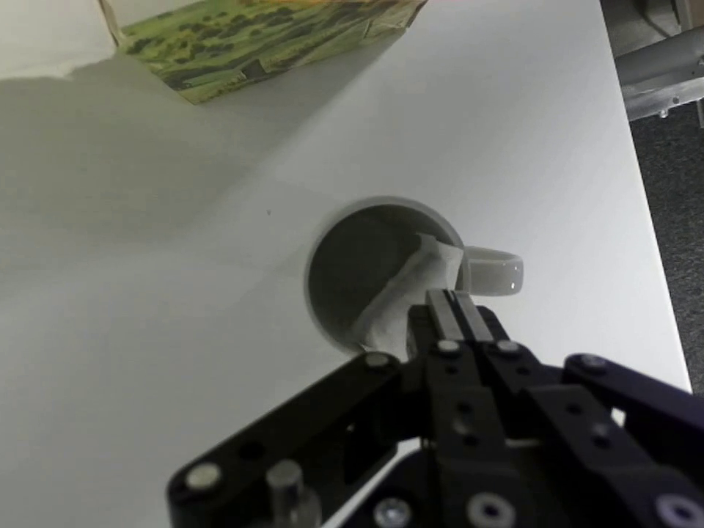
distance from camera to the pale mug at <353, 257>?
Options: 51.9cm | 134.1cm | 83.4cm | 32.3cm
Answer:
32.3cm
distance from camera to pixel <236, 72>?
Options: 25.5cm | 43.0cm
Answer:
25.5cm
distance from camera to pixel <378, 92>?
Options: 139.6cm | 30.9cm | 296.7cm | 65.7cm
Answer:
30.9cm
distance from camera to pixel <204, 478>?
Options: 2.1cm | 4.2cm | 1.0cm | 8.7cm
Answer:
8.7cm
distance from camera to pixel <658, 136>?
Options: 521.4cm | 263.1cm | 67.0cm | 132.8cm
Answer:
132.8cm
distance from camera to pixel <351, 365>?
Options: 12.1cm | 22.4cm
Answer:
12.1cm
